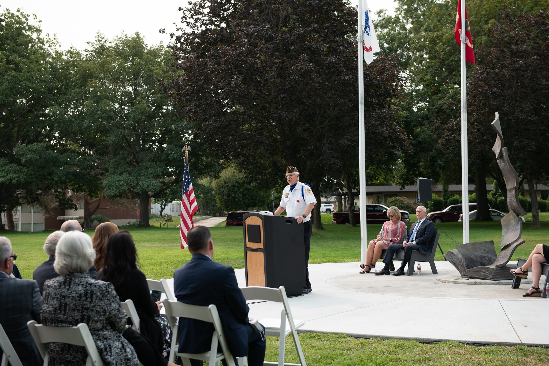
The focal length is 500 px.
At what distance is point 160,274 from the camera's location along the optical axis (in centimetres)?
1159

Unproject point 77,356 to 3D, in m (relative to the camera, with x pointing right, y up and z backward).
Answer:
(-1.25, -1.10, -3.19)

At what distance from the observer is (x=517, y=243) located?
883cm

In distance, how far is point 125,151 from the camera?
40906 mm

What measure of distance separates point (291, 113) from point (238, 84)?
8.98 feet

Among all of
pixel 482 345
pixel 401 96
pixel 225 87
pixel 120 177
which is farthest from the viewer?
pixel 120 177

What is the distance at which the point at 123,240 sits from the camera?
156 inches

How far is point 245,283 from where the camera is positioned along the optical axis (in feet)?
27.5

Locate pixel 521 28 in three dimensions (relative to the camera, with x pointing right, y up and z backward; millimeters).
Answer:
(13782, 8615, -27969)

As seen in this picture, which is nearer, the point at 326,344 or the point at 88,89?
the point at 326,344

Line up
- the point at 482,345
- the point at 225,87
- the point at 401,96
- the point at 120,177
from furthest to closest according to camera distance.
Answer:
the point at 120,177
the point at 401,96
the point at 225,87
the point at 482,345

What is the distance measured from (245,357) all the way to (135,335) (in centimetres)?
93

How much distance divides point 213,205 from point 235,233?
3661 centimetres

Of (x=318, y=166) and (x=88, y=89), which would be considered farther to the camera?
(x=88, y=89)

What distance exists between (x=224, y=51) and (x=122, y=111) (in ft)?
68.1

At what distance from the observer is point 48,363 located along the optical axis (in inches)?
128

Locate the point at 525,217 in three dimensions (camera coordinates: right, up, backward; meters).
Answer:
(23.47, -3.19, -46.97)

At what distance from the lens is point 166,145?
40281 mm

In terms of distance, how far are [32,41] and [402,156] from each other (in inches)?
1239

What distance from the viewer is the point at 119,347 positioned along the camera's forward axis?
3.26 meters

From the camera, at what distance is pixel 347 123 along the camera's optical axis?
24.3 m

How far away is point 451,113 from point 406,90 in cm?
452

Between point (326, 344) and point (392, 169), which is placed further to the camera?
point (392, 169)
